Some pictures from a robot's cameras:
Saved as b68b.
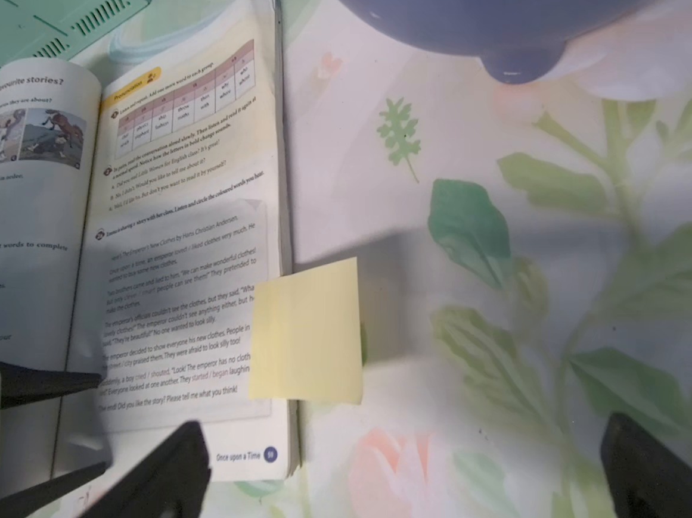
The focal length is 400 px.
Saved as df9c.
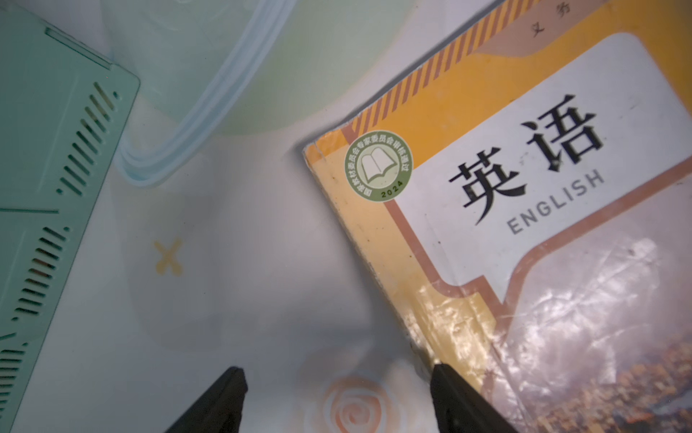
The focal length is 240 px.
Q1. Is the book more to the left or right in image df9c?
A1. right

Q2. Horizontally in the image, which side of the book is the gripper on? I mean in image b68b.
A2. right

